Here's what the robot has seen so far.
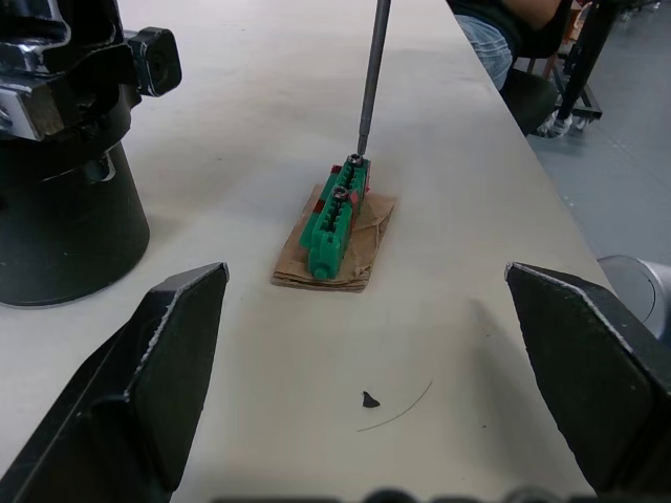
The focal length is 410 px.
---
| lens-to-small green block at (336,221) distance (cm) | 12.0 |
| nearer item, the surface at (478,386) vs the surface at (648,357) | surface at (648,357) |
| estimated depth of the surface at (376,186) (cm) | 16.6 |
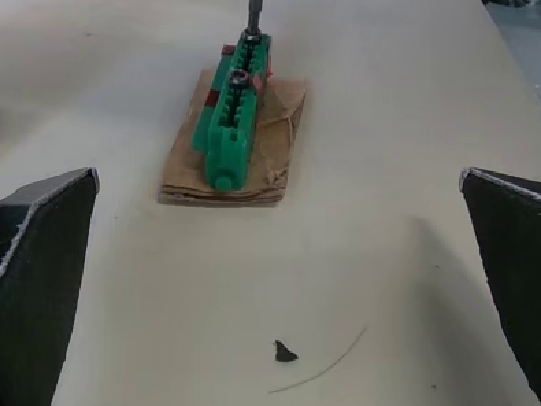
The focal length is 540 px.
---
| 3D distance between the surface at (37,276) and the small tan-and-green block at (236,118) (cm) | 5.9 |
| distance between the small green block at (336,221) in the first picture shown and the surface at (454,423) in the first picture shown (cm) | 6.1 |
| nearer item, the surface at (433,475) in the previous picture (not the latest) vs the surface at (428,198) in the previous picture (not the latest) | surface at (433,475) in the previous picture (not the latest) |
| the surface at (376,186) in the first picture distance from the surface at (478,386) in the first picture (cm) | 8.9 |
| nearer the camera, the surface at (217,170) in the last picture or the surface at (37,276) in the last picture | surface at (37,276) in the last picture |
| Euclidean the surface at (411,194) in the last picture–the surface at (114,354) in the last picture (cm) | 7.6 |
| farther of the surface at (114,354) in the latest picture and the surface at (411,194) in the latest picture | surface at (411,194) in the latest picture |
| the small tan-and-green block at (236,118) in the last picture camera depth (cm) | 11.7 |
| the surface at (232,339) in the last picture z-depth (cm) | 10.2 |
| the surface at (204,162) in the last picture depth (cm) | 12.4 |
